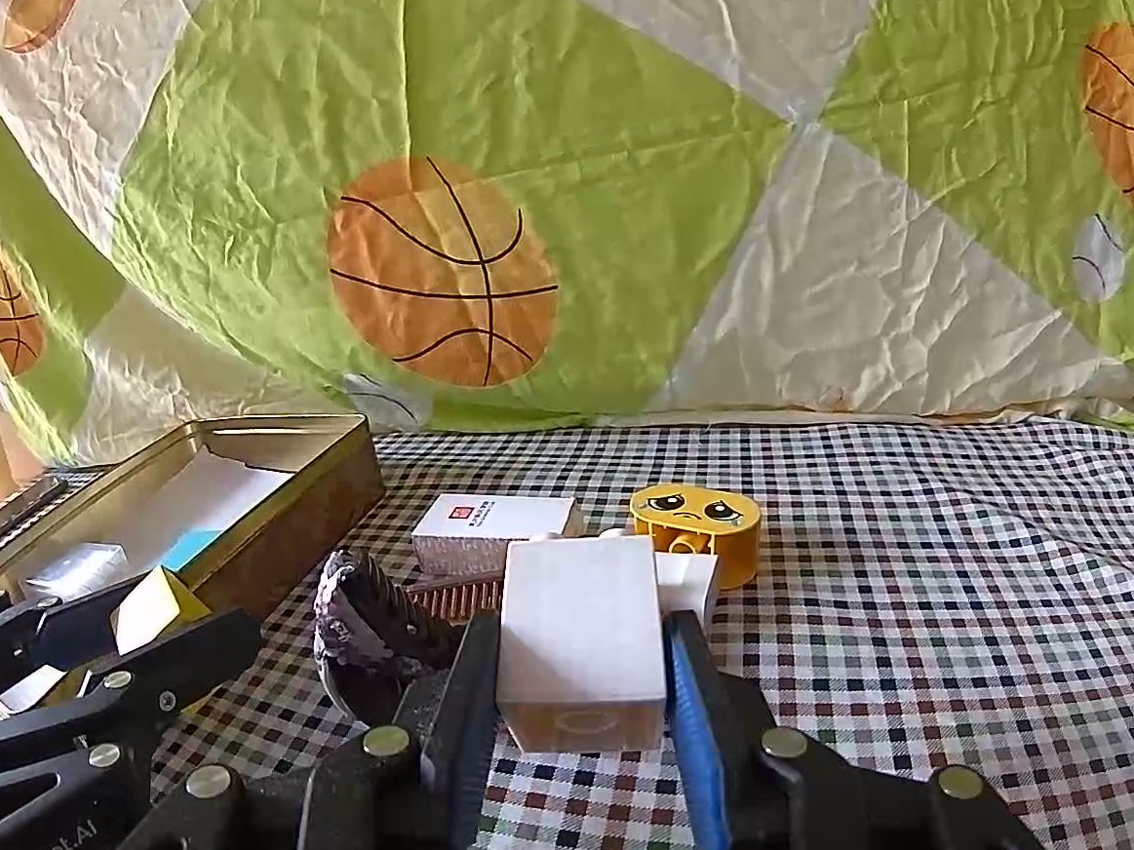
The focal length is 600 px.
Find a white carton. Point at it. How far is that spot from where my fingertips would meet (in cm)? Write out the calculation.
Where the fingertips would meet: pixel (584, 636), depth ≈ 12.9 cm
White carton: pixel (466, 529), depth ≈ 28.6 cm
Ahead = object depth − fingertip depth = 28.6 − 12.9 = 15.7 cm
Right of the fingertips ≈ -5.6 cm
Down from the fingertips ≈ -0.8 cm
Total distance = √(ahead² + right² + down²) = √(15.7² + (-5.6)² + (-0.8)²) = 16.7 cm
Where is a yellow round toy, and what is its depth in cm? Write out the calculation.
Location: (683, 516)
Opposite edges: (634, 521), (758, 547)
Apparent span = √((758 − 634)² + (547 − 521)²) = 127 px
Real span ≈ 5.8 cm
Distance = focal length × real span ÷ apparent span = 600 × 5.8 ÷ 127 = 27.4 cm
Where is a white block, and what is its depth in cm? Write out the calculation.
Location: (580, 670)
Opposite edges: (500, 647), (662, 642)
Apparent span = √((662 − 500)² + (647 − 642)²) = 162 px
Real span ≈ 3.1 cm
Distance = focal length × real span ÷ apparent span = 600 × 3.1 ÷ 162 = 11.5 cm
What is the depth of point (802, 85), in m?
0.294
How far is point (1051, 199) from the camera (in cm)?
29.4
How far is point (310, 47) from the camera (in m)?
0.297
